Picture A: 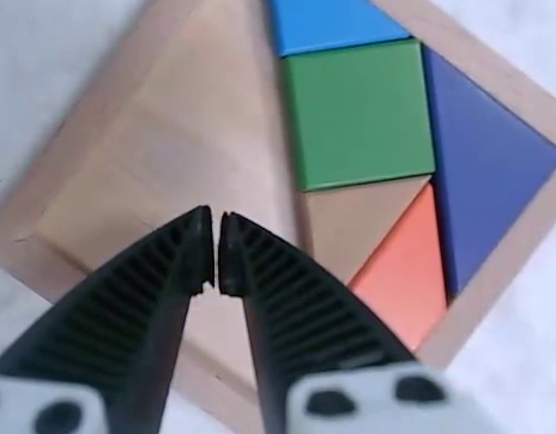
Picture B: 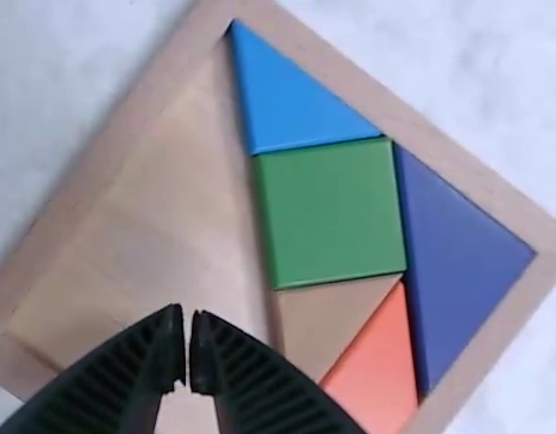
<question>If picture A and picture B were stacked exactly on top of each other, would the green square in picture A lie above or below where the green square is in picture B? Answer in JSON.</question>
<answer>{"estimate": "above"}</answer>
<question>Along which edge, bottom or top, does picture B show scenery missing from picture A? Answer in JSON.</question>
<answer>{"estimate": "top"}</answer>
